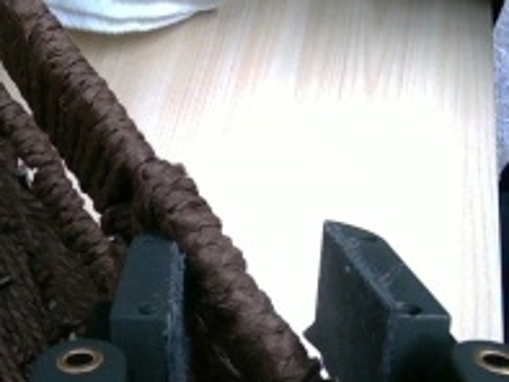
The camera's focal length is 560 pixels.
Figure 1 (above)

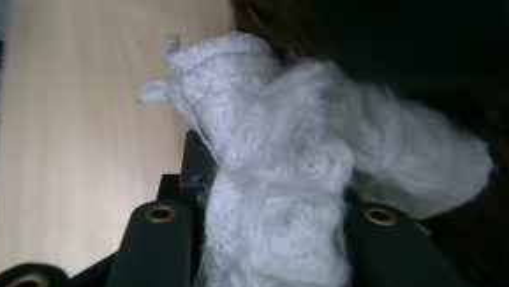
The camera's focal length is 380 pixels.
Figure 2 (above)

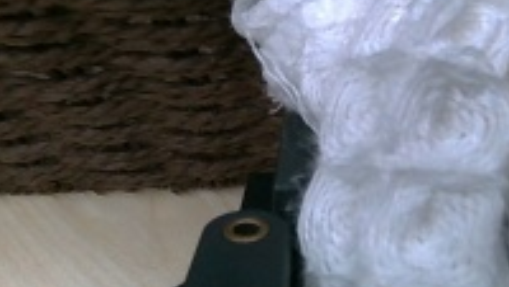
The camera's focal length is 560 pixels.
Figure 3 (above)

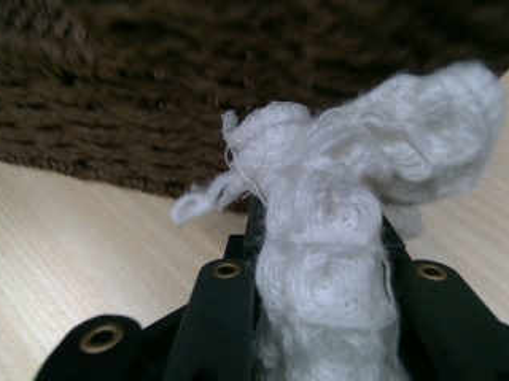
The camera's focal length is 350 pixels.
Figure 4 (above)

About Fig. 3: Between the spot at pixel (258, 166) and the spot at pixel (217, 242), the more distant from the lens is the spot at pixel (258, 166).
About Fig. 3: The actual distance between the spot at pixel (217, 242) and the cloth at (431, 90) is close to 1.3 inches.
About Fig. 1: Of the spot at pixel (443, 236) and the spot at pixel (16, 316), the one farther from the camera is the spot at pixel (443, 236).
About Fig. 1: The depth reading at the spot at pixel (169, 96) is 10.2 inches.
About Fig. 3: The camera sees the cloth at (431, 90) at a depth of 2.6 inches.
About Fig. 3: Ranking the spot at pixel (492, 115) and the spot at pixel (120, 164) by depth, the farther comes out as the spot at pixel (120, 164).
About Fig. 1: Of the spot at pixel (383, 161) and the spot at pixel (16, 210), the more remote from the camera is the spot at pixel (383, 161).
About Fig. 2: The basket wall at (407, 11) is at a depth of 1.6 inches.
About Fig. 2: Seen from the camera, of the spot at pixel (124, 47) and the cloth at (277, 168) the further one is the spot at pixel (124, 47).
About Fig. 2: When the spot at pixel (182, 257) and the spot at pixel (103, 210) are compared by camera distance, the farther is the spot at pixel (103, 210).
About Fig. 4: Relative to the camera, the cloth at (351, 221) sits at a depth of 2.7 inches.
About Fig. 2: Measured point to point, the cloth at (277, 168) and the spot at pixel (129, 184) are 3.7 inches apart.
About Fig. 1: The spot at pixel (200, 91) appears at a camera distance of 10.4 inches.
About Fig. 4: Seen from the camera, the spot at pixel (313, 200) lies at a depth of 2.8 inches.
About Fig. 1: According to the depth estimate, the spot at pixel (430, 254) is 9.9 inches from the camera.
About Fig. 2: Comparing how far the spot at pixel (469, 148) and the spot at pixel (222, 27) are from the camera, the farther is the spot at pixel (222, 27).
